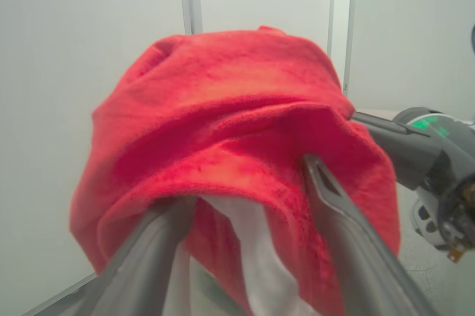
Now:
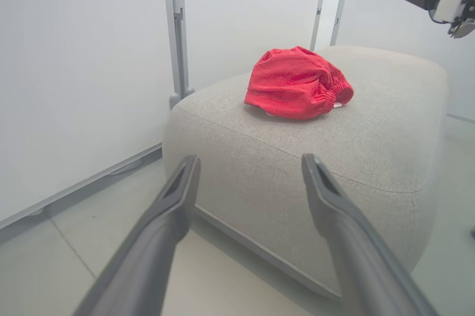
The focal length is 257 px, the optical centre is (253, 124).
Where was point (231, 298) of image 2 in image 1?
out of view
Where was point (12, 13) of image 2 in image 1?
[71, 116]
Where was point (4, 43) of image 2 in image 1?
[63, 140]
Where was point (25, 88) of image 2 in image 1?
[75, 175]
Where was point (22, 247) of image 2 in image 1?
out of view
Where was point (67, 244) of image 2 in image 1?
out of view
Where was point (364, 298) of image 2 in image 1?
on the gripper
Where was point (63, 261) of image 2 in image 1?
out of view
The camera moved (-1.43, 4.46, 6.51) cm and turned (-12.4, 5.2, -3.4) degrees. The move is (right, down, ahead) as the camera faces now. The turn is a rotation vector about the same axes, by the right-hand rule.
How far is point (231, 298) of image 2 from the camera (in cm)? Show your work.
In image 1: out of view, so can't triangulate
Estimated depth ≈ 53.0 cm
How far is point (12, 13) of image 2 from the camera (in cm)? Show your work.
In image 1: (71, 116)
Lens distortion: too large to triangulate
Estimated depth ≈ 46.3 cm
